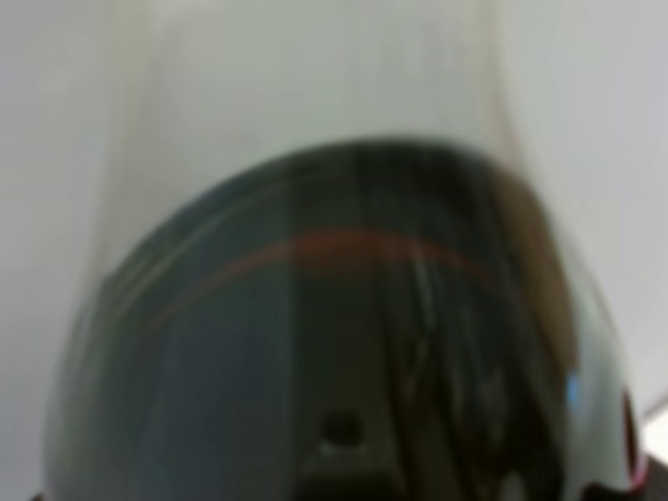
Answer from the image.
Compute the depth of the spot at [667, 362] in camera coordinates. Answer in a sentence. -> That's 370 millimeters.
Estimate the camera's range to the spot at [660, 371]. Answer in a sentence. -> I'd estimate 368 millimeters.
Please tell me the depth of the spot at [666, 342] as seen from the camera. Tell me briefly. -> Estimated at 372 millimeters.
Next, the distance between the spot at [660, 371] and the spot at [666, 342]. Answer in a sentence. -> It comes to 17 millimeters.
